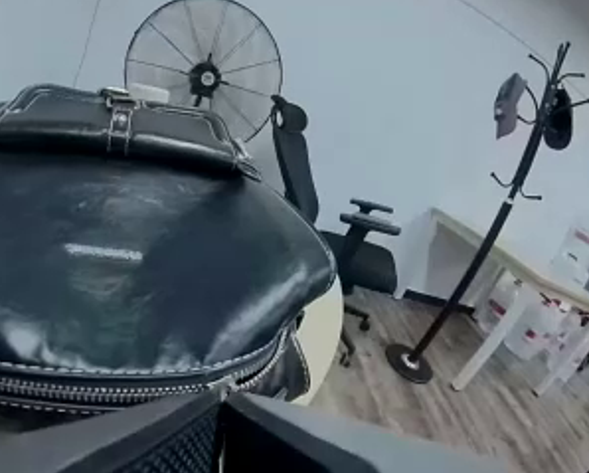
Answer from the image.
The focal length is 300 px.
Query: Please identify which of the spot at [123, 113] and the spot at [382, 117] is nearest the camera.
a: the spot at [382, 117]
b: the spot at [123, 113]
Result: b
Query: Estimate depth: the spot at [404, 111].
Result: 6 feet
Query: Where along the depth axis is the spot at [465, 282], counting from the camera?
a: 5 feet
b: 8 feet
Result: a
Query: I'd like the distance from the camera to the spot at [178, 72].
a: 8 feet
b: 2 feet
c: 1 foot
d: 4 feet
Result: d
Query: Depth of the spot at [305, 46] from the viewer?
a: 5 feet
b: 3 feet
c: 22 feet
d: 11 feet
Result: a
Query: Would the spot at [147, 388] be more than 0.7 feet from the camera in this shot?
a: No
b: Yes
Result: a
